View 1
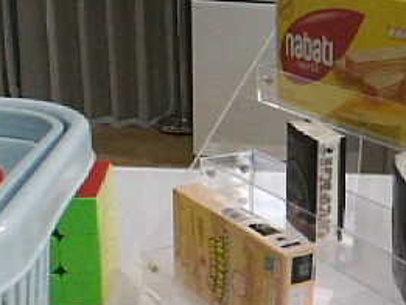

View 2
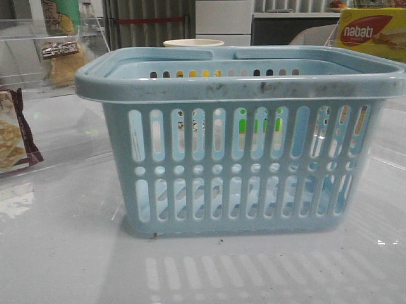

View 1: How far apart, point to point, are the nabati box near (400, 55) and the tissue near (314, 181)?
96 millimeters.
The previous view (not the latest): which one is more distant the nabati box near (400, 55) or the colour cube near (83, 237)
The colour cube.
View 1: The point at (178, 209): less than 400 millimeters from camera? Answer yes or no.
No.
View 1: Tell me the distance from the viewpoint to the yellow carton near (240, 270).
512 millimeters.
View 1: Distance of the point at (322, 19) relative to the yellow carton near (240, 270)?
184 millimeters.
